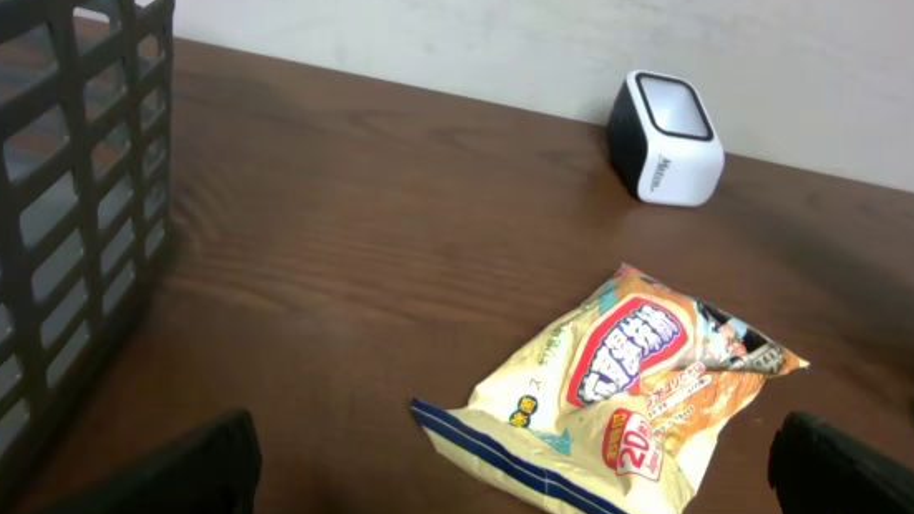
the snack bag at (586, 428) sideways distance from gripper	3.6 cm right
tool tip to the snack bag at (586, 428) along axis	12.0 cm
